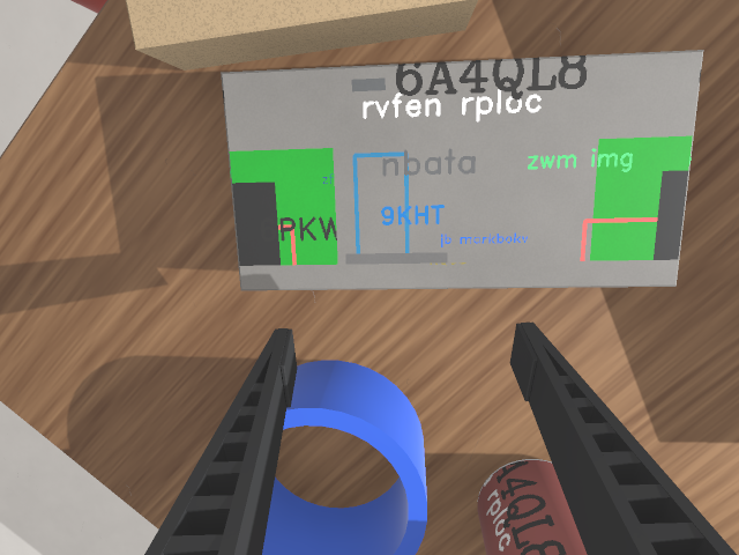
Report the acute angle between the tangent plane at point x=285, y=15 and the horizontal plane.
0 degrees
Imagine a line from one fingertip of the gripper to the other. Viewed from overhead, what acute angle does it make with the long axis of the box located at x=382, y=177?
0 degrees
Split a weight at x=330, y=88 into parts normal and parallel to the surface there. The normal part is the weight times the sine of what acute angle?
90 degrees
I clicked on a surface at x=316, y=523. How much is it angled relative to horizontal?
90 degrees
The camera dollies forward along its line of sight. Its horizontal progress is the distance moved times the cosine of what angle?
76 degrees
